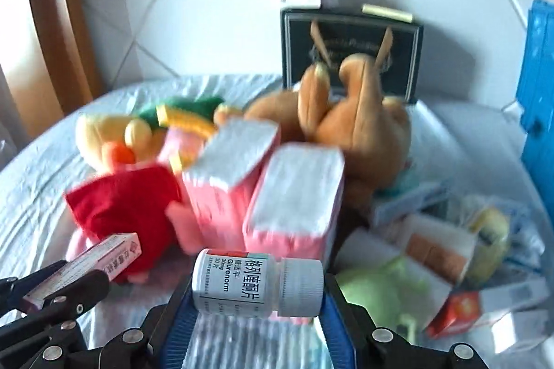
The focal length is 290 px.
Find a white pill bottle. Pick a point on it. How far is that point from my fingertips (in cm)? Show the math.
Where the fingertips would meet: at (261, 284), depth: about 12.9 cm
White pill bottle: at (231, 283), depth: about 10.2 cm
Ahead = object depth - fingertip depth = 10.2 - 12.9 = -2.7 cm
Right of the fingertips: about -1.1 cm
Down from the fingertips: about -0.8 cm
Distance = sqrt(ahead^2 + right^2 + down^2) = sqrt((-2.7)^2 + (-1.1)^2 + (-0.8)^2) = 3.0 cm
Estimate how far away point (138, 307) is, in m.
0.246
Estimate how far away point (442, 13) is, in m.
0.449
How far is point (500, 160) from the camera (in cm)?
36.9
